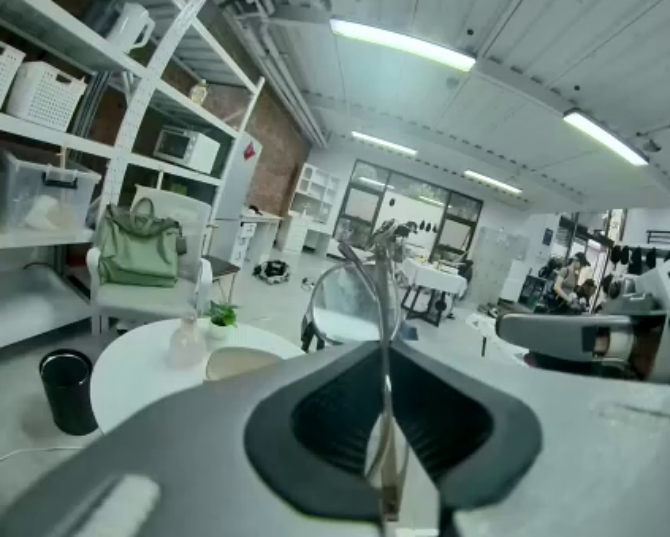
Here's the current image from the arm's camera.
I'd like the distance from the camera to the spot at pixel <352, 219>. Use cm.
Answer: around 450 centimetres
Where in the image can you see any case?
Answer: <246, 361>
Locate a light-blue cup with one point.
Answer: not in this picture
What's the z-distance of the spot at pixel <178, 108> from the camera? Use cm.
Answer: around 139 centimetres
